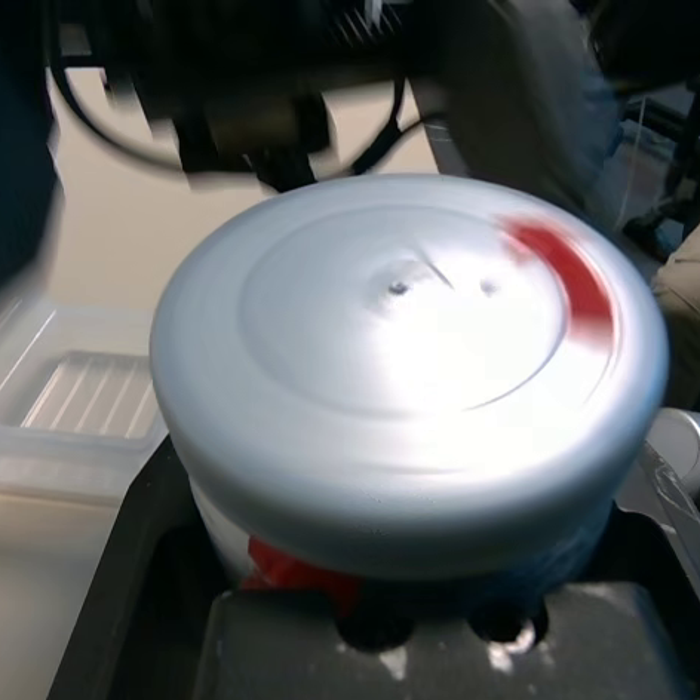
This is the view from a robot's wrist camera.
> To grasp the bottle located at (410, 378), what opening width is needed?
6.0cm.
